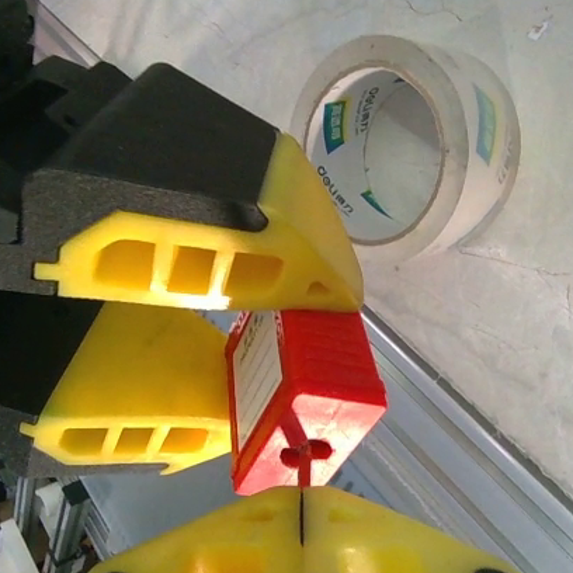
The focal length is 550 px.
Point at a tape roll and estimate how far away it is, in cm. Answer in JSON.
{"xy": [406, 129], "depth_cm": 28.5}
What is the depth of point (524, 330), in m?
0.263
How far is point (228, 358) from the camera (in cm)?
14.4
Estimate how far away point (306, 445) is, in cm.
11.0
